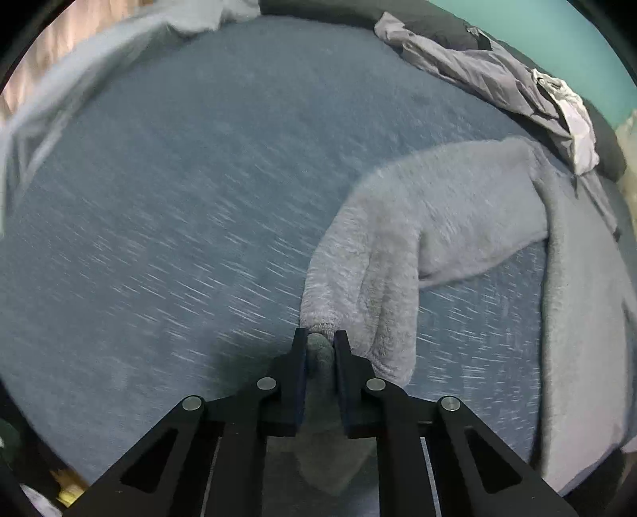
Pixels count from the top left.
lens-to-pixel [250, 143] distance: 17.5 cm.
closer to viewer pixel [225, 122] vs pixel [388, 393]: Pixel [388, 393].
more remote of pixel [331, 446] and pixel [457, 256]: Pixel [457, 256].
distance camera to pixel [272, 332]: 12.9 cm.
